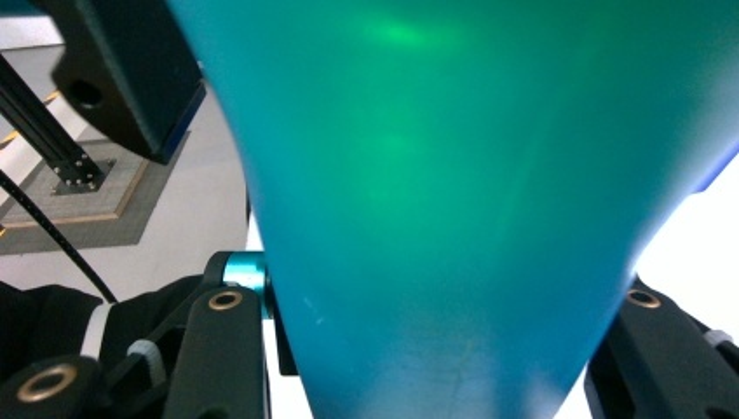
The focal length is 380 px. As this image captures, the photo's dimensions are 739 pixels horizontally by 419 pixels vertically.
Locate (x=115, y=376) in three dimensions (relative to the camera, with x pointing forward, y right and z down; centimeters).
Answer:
(6.4, -4.3, 2.8)

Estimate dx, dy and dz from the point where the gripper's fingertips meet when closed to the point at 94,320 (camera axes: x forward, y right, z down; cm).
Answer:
(23.5, -26.2, 9.4)

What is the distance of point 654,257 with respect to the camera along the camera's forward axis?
0.901 ft

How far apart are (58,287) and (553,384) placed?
0.476 m

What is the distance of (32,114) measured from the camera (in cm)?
115.3

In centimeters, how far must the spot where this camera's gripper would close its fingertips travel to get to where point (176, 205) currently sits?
128.7

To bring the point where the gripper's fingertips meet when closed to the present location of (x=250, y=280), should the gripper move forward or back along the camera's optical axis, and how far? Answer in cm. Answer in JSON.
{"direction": "back", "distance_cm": 2.6}

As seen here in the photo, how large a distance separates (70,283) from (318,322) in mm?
1321

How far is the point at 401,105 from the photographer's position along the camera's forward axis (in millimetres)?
38

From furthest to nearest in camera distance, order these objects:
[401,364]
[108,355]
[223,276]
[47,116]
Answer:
[47,116] → [108,355] → [223,276] → [401,364]

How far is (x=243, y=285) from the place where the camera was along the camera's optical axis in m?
0.085

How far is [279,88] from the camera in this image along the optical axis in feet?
0.132

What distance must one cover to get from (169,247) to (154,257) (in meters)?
0.050

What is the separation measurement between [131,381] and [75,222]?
145.7 centimetres

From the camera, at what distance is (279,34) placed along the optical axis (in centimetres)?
3.7

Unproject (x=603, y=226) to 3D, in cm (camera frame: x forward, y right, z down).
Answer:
(4.6, 2.9, 0.2)

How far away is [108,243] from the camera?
1.143 metres

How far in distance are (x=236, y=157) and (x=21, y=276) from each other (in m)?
0.714

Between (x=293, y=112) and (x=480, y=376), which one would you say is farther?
(x=480, y=376)

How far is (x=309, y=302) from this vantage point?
0.060 metres

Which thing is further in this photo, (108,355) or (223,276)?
(108,355)

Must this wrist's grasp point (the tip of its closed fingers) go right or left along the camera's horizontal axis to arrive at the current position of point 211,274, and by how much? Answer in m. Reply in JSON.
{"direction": "left", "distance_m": 0.045}

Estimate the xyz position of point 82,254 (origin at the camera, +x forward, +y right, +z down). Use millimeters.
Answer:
(1125, -855, 133)

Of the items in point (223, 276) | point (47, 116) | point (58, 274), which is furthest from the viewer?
point (47, 116)

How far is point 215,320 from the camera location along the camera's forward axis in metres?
0.067

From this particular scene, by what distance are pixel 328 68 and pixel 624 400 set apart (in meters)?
0.076

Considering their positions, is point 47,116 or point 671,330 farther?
point 47,116
